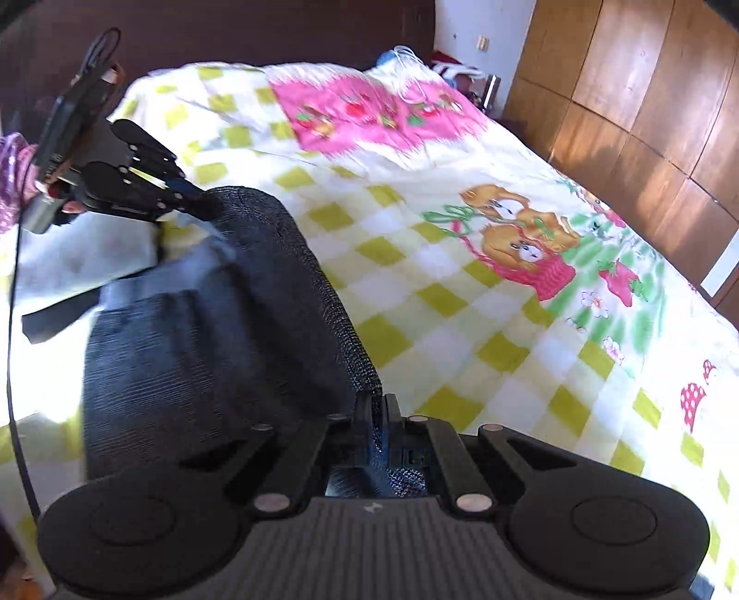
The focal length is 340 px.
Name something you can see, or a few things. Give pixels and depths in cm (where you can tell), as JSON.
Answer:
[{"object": "pants", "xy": [221, 323]}, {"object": "purple patterned sleeve", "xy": [14, 170]}, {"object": "bed", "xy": [462, 300], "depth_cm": 43.0}]

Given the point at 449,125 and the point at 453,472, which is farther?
the point at 449,125

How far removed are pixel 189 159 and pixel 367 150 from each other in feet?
1.242

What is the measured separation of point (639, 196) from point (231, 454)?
7.298ft

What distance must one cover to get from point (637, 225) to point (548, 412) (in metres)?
1.948

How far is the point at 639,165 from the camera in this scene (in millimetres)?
1363

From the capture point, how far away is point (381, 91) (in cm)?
86.3

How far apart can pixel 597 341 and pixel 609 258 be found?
0.307 meters

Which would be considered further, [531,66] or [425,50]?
[531,66]

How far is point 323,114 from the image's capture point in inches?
28.60

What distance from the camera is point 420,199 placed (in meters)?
0.597

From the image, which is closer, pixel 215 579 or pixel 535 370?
pixel 215 579

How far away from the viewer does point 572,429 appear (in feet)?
1.063

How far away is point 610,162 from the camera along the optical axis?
150.7 centimetres

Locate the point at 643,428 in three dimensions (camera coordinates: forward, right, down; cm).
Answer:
(33.2, 35.7, 14.3)

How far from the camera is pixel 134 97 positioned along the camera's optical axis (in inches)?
19.82

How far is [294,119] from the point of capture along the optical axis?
2.238 feet

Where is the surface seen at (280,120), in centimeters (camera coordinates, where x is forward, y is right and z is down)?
(66.0, -20.7, -44.7)
